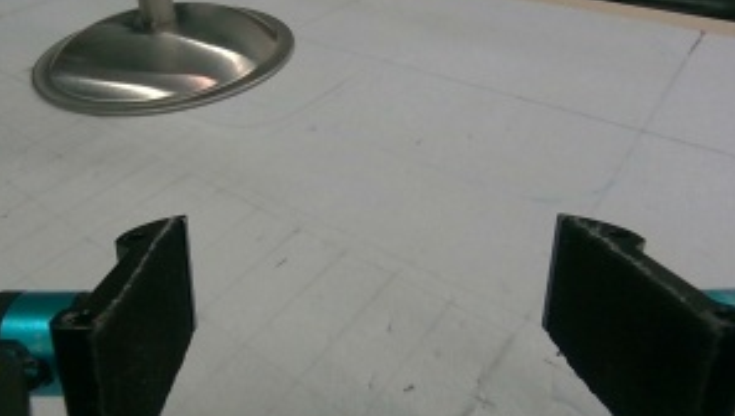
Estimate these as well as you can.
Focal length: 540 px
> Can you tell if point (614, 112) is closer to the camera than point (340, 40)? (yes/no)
Yes.
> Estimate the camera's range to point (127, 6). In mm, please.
373mm.
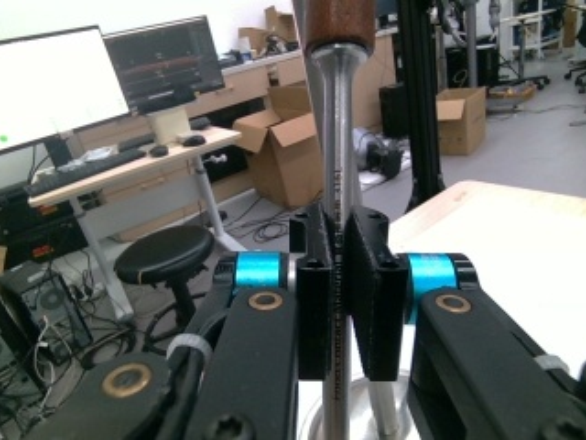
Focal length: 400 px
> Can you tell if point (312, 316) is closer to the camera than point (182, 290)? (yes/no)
Yes.
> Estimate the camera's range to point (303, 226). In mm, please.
103mm.
